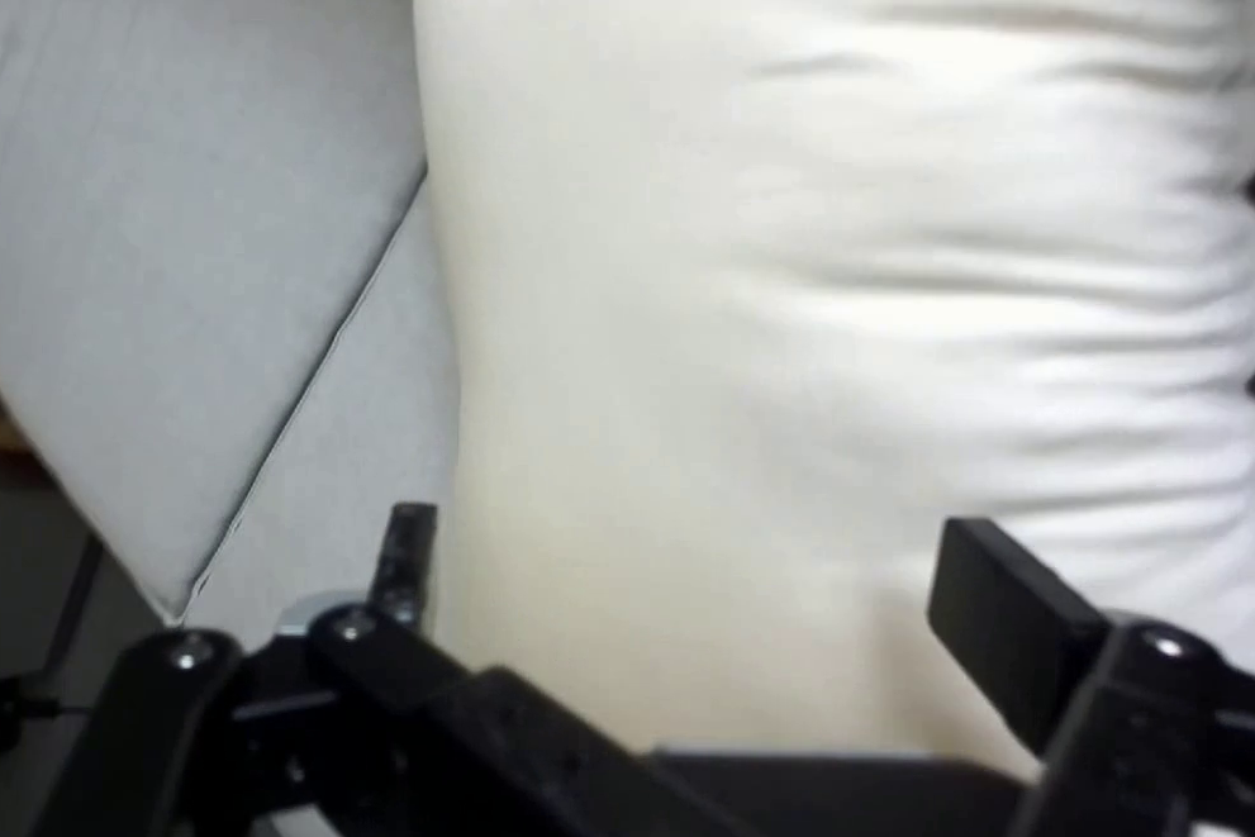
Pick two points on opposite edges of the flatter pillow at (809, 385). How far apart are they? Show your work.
Real size ≈ 19.3 cm
Edges: (462, 385), (1245, 385)
Size in pixels = 1245 - 462 = 783 px
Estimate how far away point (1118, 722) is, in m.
0.09
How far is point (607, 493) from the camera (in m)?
0.25
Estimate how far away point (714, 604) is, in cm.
22.9
